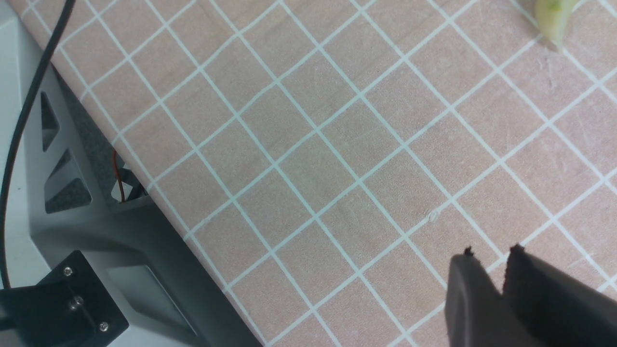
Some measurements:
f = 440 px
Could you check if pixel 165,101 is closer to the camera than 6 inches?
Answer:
No.
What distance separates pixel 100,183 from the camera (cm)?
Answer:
I'd estimate 56 centimetres.
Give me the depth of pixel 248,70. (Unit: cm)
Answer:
The depth is 33 centimetres.
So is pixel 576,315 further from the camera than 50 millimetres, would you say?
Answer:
Yes.
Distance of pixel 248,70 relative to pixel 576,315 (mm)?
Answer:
approx 288 millimetres
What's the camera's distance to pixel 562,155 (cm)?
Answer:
Somewhere near 28 centimetres.
